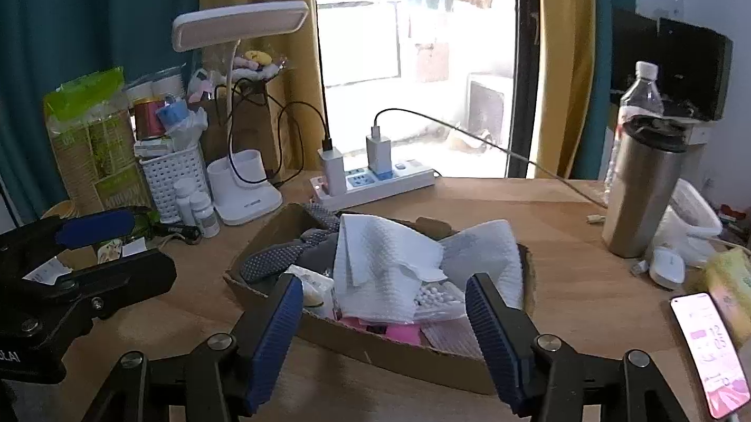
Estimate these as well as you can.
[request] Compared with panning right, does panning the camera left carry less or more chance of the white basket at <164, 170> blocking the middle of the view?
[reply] more
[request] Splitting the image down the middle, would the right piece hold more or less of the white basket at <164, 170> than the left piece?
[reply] less
